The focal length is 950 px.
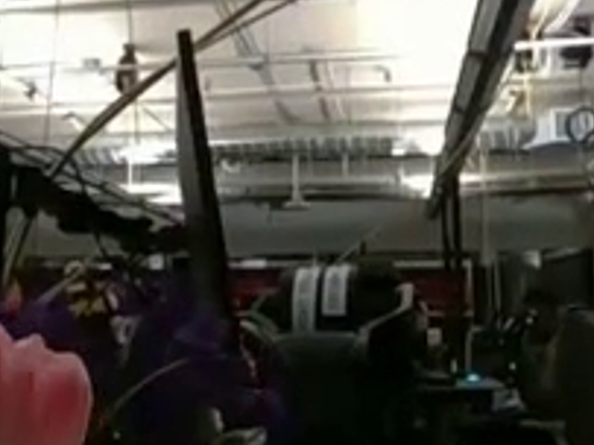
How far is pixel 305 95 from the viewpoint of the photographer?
5.295m

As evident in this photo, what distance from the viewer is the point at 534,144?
5223 millimetres

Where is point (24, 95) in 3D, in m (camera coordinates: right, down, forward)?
(-1.575, -0.735, 5.299)

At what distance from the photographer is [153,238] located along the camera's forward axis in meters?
1.350

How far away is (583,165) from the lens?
5.242 m

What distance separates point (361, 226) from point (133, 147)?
1343 mm

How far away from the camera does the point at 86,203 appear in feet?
4.042

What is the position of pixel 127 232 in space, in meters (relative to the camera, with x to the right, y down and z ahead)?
(-0.242, 0.014, 1.320)

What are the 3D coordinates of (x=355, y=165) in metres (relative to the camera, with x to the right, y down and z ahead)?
(0.303, -0.320, 5.318)

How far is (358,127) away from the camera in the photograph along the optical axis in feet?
17.434

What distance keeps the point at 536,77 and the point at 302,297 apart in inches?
195.18

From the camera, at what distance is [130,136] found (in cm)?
530.0

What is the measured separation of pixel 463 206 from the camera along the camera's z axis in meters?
5.214

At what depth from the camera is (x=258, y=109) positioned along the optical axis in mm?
5265
